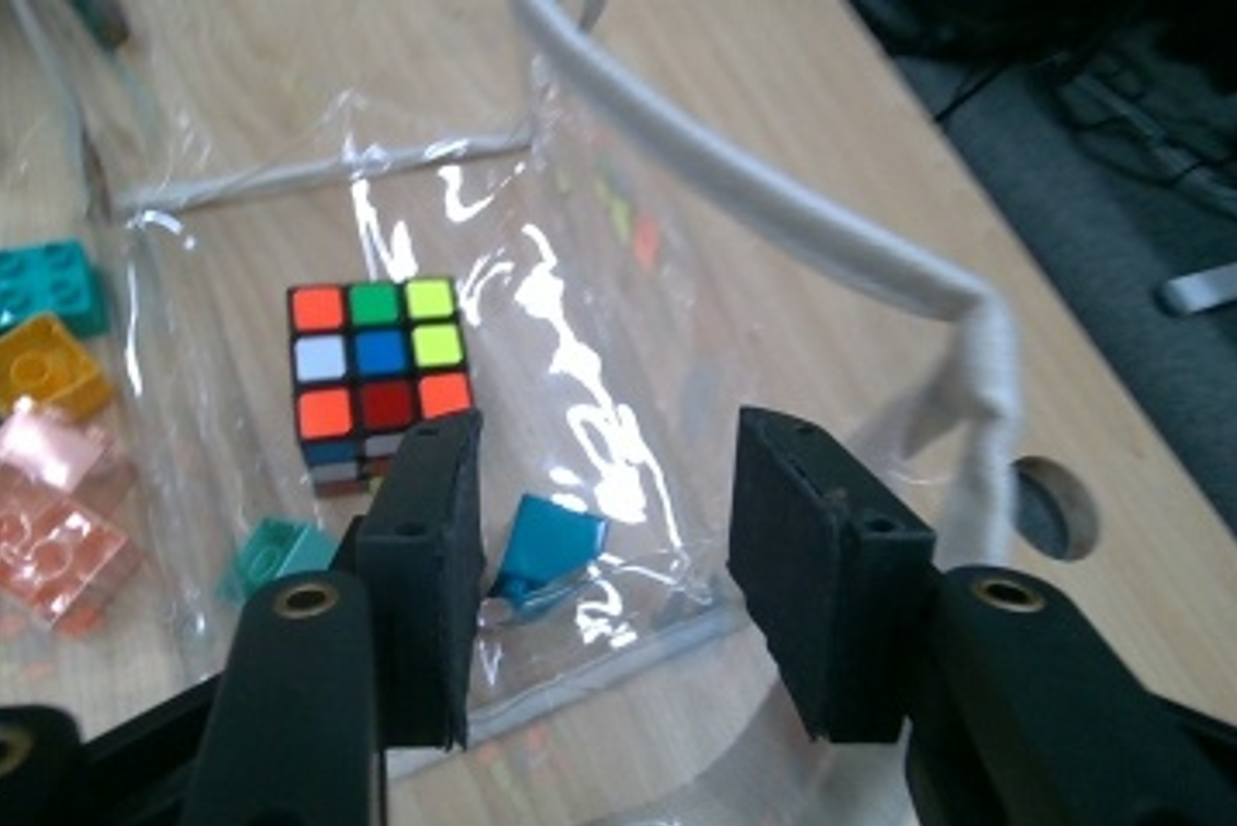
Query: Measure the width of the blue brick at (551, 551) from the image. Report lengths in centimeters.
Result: 2.6 centimeters or so.
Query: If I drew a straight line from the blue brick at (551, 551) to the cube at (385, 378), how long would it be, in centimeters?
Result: Roughly 7.9 centimeters.
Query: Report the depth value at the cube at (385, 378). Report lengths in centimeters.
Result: Maybe 23.7 centimeters.
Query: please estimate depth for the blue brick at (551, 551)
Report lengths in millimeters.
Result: About 252 millimeters.
